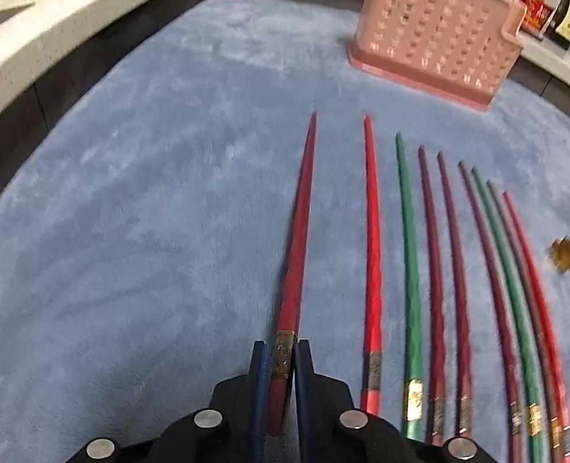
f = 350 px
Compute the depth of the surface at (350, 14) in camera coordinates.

0.482 meters.

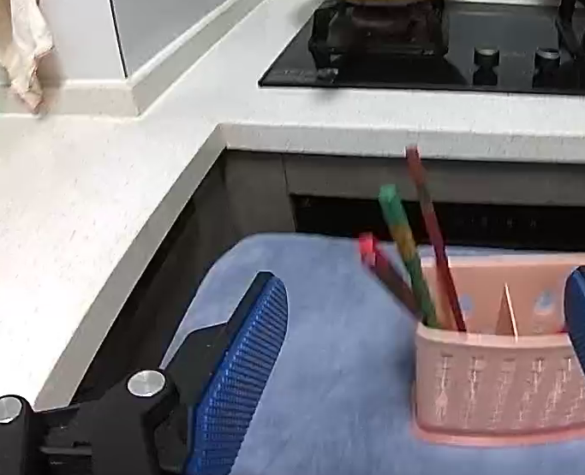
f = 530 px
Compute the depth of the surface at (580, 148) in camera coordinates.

0.572 meters.

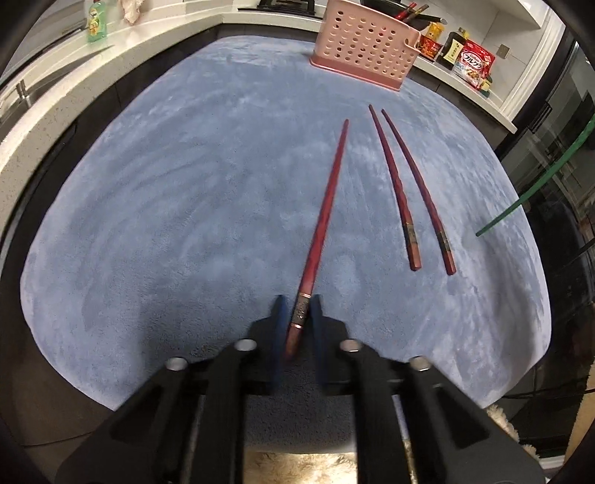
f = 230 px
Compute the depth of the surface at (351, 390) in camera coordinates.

0.064 meters.

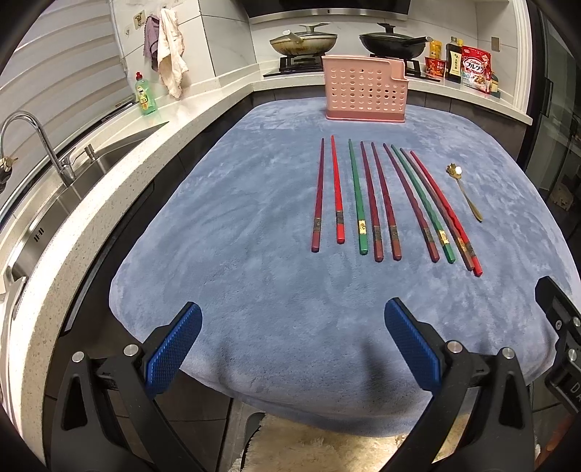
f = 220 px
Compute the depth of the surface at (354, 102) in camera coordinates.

0.398 meters.

